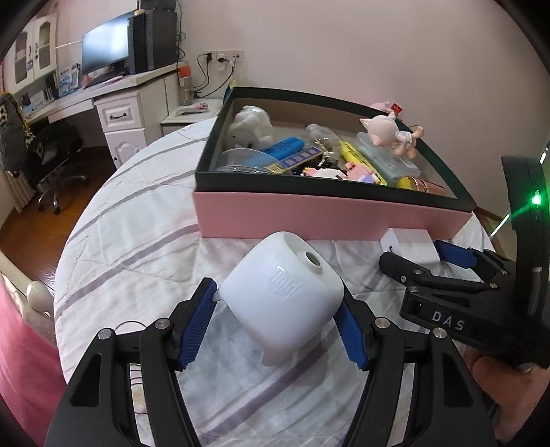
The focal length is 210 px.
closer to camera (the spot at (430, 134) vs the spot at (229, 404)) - the spot at (229, 404)
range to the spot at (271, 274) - 8.4 centimetres
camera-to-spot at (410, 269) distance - 12.4 centimetres
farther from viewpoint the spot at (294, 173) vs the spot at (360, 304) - the spot at (294, 173)
